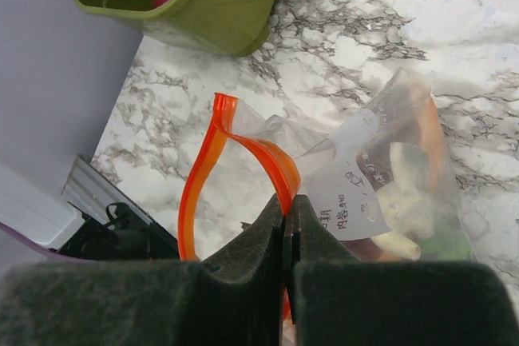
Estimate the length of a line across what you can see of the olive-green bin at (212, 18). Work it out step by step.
Real span ≈ 25.5 cm
Opposite edges: (81, 9), (270, 9)
Span in pixels = 270 - 81 = 189 px
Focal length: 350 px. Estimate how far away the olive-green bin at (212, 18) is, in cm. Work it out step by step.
Distance = focal length × real span / span in pixels = 350 × 25.5 / 189 = 47.2 cm
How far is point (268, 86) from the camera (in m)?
0.511
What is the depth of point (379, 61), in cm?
43.3
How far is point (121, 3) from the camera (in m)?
0.546
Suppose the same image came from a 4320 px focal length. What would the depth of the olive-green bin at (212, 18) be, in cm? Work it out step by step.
Distance = focal length × real span / span in pixels = 4320 × 25.5 / 189 = 582.9 cm
